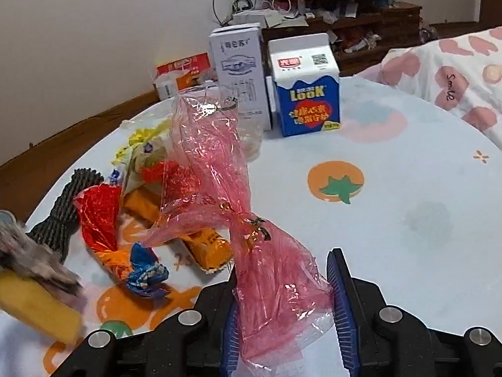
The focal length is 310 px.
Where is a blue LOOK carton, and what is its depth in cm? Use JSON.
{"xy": [306, 86], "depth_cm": 32.7}
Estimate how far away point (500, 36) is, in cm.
78.4
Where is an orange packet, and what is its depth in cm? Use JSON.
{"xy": [200, 244], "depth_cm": 22.3}
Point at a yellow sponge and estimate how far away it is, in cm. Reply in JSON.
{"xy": [38, 305], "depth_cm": 14.6}
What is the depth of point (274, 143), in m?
0.353
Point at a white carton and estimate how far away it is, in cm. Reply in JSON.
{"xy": [237, 76], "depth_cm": 33.1}
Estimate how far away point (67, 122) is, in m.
1.707
